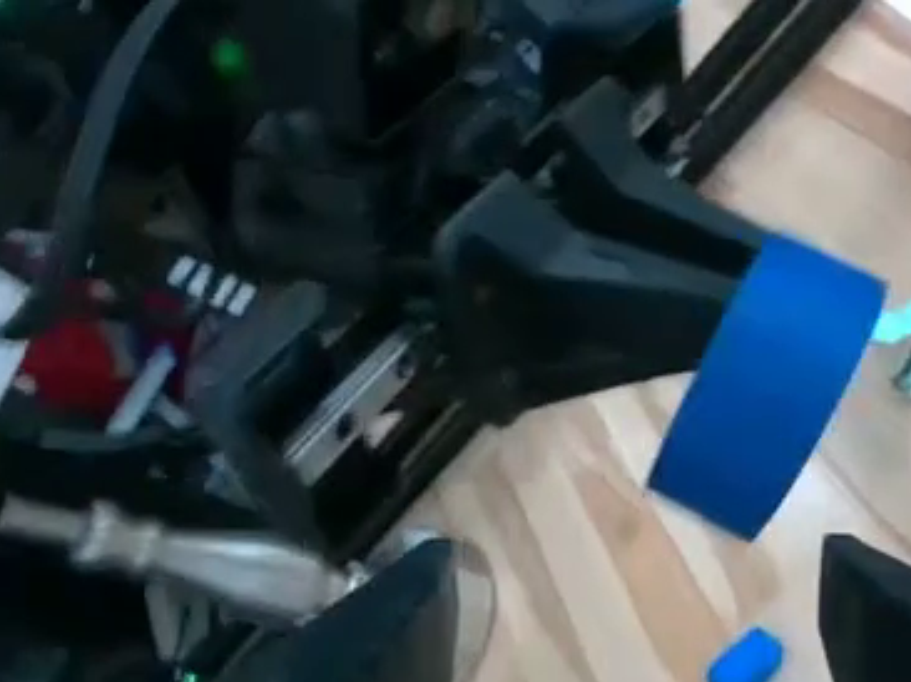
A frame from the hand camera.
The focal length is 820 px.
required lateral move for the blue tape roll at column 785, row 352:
right
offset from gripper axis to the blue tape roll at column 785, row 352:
right: 26 millimeters / up: 21 millimeters
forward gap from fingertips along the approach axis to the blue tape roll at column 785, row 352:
46 millimeters
